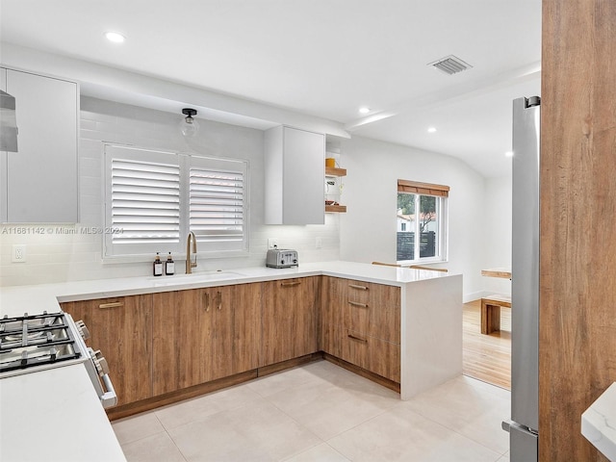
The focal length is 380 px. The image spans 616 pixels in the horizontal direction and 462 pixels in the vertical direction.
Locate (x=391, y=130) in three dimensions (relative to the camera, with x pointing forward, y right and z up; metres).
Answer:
(4.41, 0.97, 1.17)

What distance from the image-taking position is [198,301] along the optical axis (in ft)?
9.23

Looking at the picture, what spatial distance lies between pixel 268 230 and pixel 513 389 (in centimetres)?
292

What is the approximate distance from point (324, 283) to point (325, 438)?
1438 mm

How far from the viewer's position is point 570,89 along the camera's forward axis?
100 cm

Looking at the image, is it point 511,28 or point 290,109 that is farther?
point 290,109

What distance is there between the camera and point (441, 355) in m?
3.09

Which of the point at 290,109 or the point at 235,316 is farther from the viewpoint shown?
the point at 290,109

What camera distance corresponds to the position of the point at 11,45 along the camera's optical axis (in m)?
2.41

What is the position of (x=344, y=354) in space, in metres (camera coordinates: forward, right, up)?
(3.30, 0.32, -1.08)

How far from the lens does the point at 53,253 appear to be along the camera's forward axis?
2.77 m

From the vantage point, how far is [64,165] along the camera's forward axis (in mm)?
2535

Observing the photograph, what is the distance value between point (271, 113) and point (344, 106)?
2.30 ft

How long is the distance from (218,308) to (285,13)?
206 cm

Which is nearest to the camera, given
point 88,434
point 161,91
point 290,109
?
point 88,434

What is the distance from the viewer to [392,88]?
321 cm

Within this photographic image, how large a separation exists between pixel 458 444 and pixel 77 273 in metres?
2.88

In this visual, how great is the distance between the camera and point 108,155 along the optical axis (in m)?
3.00

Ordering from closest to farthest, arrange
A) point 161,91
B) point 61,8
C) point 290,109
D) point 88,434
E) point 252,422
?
point 88,434 < point 61,8 < point 252,422 < point 161,91 < point 290,109

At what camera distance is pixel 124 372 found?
98.3 inches

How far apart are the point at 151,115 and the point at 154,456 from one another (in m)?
2.54

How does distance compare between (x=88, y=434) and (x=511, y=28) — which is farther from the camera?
(x=511, y=28)

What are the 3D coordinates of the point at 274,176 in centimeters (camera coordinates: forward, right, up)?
(376, -33, 54)
